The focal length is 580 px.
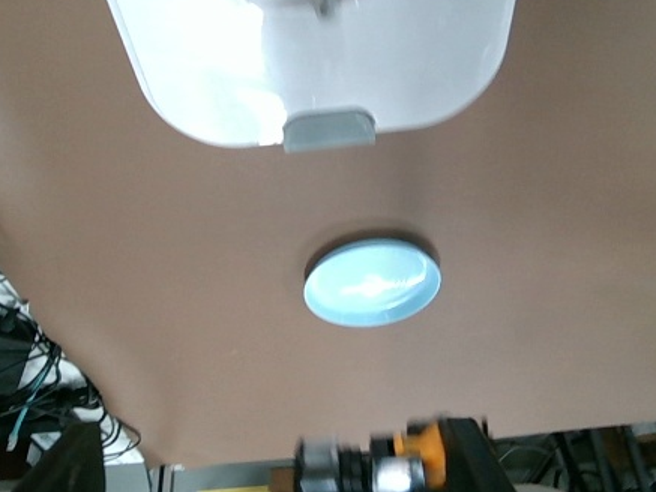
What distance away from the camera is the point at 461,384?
1.11 m

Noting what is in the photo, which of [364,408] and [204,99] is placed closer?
[204,99]

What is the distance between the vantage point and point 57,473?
0.12 meters

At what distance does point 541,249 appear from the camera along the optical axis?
801 millimetres

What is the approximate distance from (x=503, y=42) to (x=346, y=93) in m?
0.10

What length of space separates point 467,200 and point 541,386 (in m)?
0.59

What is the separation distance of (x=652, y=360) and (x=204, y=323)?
824mm

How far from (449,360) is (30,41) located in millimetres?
809

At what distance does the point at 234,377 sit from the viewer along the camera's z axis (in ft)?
3.33

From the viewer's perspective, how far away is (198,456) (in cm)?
128.8

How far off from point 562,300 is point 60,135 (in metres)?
0.74

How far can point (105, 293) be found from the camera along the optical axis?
0.80m

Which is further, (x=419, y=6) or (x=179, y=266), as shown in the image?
(x=179, y=266)

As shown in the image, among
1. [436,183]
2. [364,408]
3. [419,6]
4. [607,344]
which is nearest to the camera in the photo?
[419,6]

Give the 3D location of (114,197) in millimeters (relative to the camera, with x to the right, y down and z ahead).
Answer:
(-243, -56, 654)

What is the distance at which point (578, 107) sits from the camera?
2.001 ft

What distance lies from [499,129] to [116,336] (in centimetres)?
62.9

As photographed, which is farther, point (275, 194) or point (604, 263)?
point (604, 263)

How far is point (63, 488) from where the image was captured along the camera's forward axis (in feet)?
0.41

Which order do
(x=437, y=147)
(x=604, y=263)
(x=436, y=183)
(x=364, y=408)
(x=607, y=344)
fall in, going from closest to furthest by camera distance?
(x=437, y=147), (x=436, y=183), (x=604, y=263), (x=607, y=344), (x=364, y=408)

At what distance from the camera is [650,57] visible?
1.870 feet

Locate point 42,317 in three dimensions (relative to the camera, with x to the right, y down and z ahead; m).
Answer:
(-0.412, 0.103, 0.829)

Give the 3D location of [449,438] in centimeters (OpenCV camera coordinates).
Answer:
(3.0, 4.8, 14.7)
